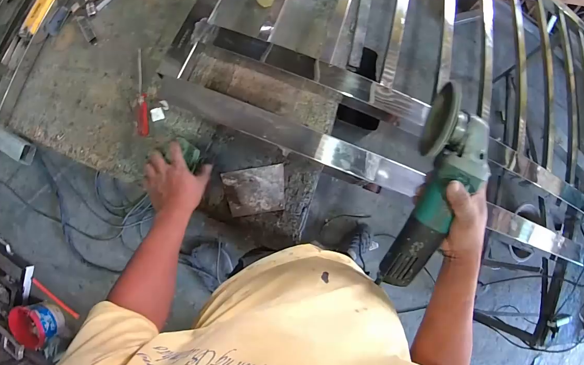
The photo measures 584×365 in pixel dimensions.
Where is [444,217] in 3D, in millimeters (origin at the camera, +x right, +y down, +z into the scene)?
(206, 53, 397)

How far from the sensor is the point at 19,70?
57.4 centimetres

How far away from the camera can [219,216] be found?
1.990 feet

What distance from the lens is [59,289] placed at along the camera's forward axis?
1.098 m

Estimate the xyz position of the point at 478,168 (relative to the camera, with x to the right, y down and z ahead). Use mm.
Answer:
(237, -7, 354)

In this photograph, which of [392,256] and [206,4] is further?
[206,4]

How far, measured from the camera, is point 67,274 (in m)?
1.132

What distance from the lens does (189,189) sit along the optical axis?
1.740ft

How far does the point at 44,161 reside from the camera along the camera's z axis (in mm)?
1168

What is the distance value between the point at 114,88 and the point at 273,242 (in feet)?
1.560

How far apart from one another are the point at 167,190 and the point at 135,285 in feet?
0.586

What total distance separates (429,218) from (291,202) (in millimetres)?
291

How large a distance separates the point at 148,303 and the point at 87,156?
391mm

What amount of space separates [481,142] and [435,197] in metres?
0.093

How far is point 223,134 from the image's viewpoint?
0.628 m

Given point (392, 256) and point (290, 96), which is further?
point (290, 96)

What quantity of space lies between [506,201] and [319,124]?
1.196 metres

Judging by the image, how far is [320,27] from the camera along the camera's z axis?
25.48 inches

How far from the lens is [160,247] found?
43.6 cm

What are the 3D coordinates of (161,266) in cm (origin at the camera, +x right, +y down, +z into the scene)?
(-18.1, 12.8, 42.6)
